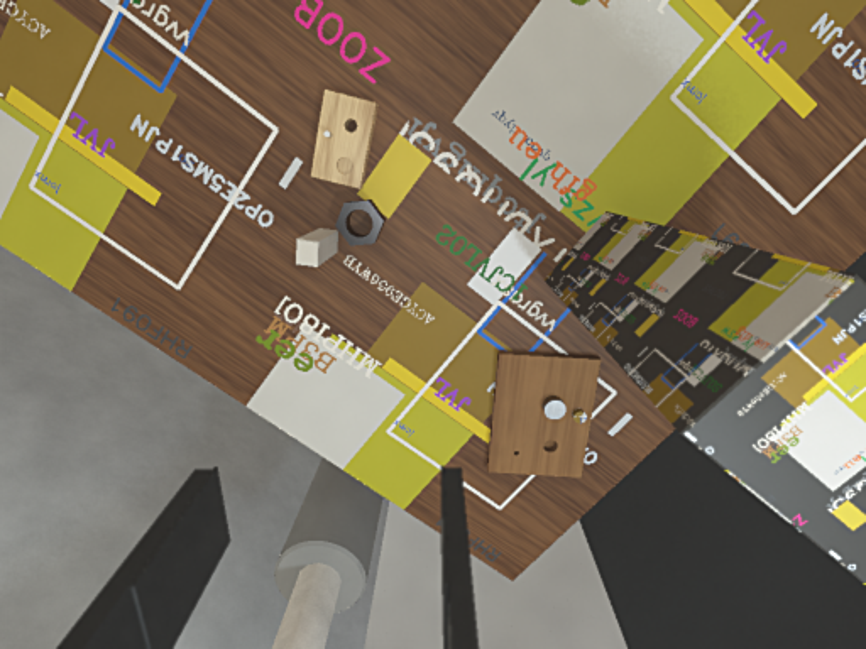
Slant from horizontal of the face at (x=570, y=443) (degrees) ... 0 degrees
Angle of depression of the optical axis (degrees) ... 72 degrees
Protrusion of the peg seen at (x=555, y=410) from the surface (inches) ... 0.4 inches
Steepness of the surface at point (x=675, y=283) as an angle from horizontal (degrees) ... 90 degrees
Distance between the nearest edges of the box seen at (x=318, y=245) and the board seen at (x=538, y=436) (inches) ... 6.1 inches
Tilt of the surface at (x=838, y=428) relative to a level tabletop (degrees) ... 0 degrees
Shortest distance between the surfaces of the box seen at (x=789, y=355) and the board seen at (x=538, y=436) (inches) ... 0.7 inches
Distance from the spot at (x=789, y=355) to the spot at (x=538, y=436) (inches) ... 11.3 inches
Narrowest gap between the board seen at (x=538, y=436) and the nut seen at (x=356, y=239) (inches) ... 5.3 inches
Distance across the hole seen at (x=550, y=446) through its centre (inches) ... 0.5 inches
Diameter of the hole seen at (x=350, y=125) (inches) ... 0.4 inches
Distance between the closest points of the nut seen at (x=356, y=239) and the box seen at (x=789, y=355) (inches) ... 5.3 inches
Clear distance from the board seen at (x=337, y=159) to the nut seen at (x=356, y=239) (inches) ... 0.3 inches
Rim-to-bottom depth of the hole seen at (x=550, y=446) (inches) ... 0.3 inches
